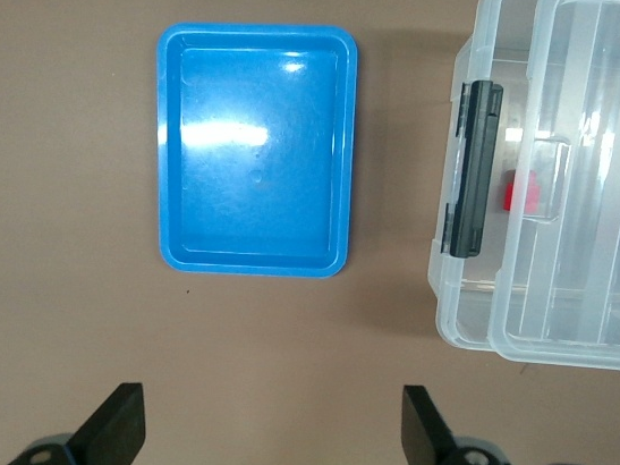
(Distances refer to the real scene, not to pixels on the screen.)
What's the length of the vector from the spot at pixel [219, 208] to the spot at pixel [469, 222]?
The distance is about 13.5 inches.

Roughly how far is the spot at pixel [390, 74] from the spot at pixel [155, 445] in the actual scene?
The distance is about 26.2 inches.

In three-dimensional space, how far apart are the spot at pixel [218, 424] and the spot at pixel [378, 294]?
approx 12.8 inches

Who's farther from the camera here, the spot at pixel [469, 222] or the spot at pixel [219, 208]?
My answer is the spot at pixel [219, 208].

